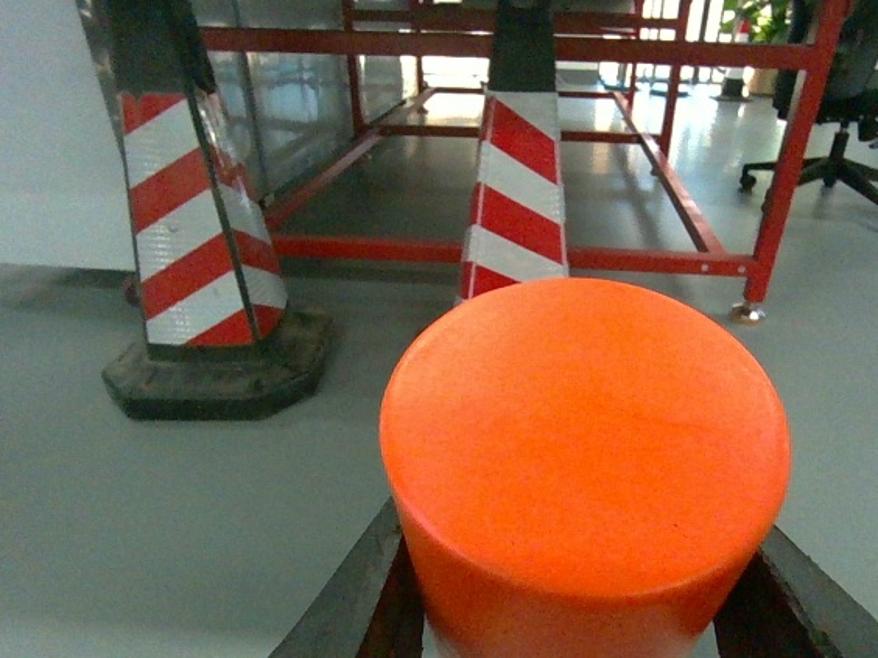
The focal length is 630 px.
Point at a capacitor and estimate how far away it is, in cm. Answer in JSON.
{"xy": [586, 450], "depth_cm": 6.5}
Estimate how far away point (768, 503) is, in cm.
6.4
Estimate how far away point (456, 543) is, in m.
0.061
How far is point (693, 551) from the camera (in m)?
0.061
